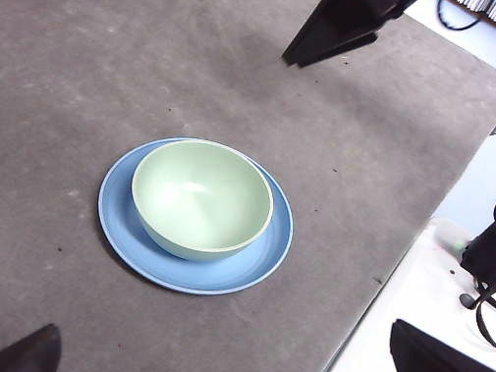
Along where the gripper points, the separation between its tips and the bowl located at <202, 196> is 37 centimetres.
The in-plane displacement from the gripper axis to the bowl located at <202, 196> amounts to 3 centimetres to the left and 7 centimetres down.
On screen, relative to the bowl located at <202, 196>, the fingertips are lower.
